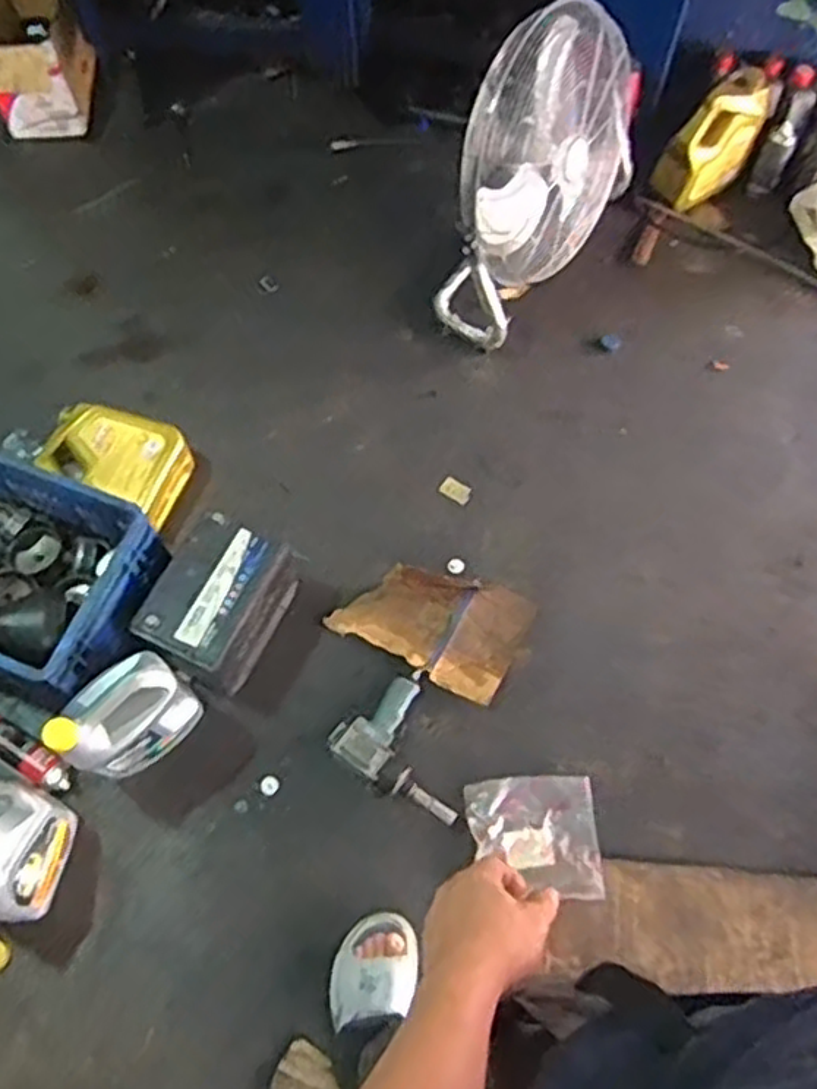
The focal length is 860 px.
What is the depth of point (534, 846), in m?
1.463
